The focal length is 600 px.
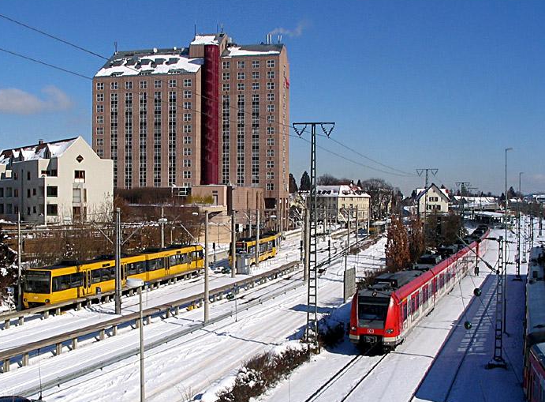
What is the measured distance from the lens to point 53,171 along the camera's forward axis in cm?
4969

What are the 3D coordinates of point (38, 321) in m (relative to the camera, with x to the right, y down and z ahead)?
(-8.96, 4.59, 22.78)

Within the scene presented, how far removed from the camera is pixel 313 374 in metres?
17.0

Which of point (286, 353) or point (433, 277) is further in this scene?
point (433, 277)

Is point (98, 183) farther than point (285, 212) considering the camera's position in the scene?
No

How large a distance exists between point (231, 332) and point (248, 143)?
191 ft

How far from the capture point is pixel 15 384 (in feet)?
50.1

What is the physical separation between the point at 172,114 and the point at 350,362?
62.3 m

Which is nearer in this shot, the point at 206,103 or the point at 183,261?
the point at 183,261

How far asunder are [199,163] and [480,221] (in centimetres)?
3752

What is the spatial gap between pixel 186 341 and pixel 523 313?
50.3ft

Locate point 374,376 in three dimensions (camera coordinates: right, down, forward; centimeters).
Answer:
(281, 484, 1670)

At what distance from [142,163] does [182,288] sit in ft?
157

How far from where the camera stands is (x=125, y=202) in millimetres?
60077

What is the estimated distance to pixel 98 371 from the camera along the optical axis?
1626 centimetres

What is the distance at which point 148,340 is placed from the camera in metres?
20.0

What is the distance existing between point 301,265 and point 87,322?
23.2 m

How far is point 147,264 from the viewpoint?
3123cm

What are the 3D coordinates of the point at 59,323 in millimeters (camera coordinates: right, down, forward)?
(-8045, 4617, 22510)

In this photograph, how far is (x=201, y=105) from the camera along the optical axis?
254 feet

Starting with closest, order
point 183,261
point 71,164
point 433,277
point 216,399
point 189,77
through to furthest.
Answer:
point 216,399
point 433,277
point 183,261
point 71,164
point 189,77

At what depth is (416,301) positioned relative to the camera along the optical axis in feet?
73.0

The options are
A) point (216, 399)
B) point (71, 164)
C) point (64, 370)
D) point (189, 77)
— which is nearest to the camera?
point (216, 399)
